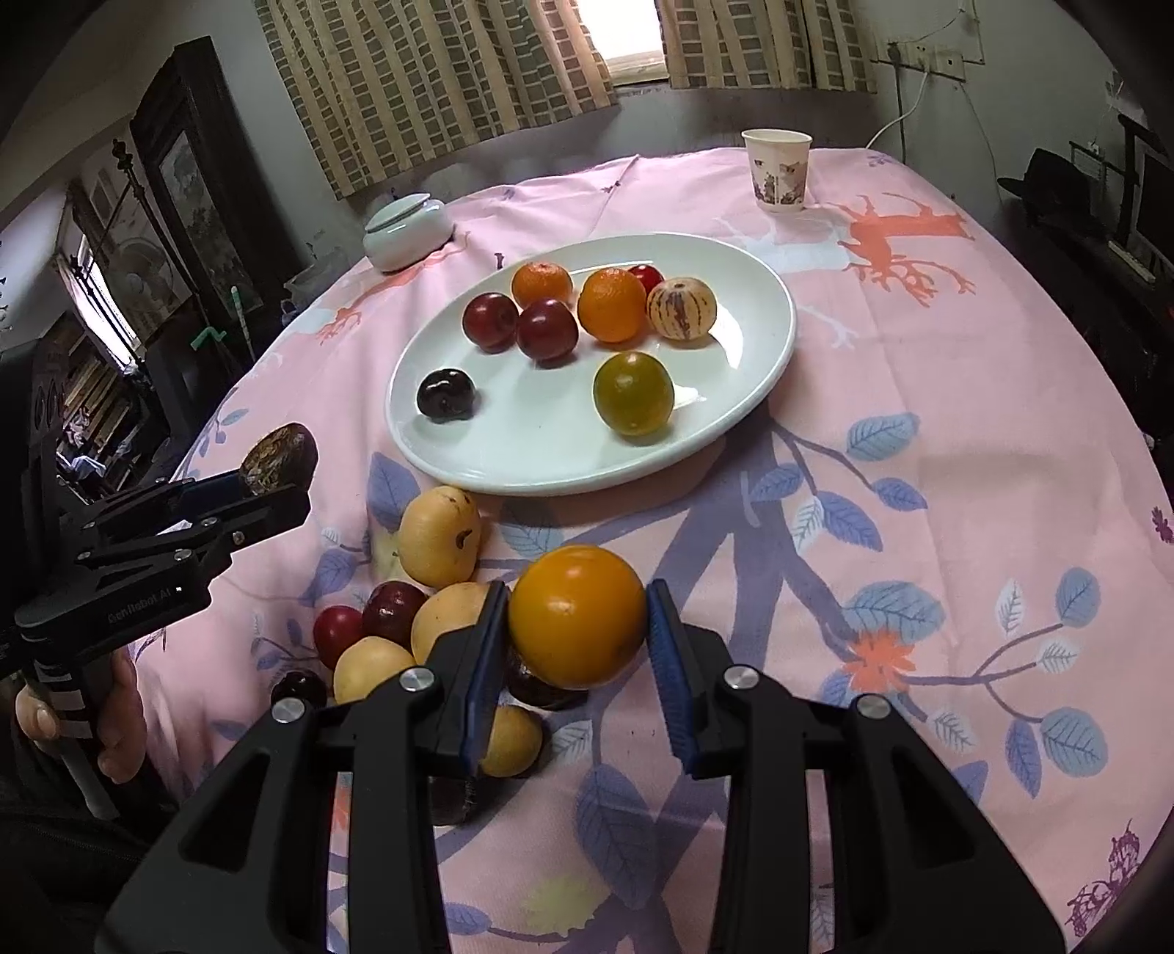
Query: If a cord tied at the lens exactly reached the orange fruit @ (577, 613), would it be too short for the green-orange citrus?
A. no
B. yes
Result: B
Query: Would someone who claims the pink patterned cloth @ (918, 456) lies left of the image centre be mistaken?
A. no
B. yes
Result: B
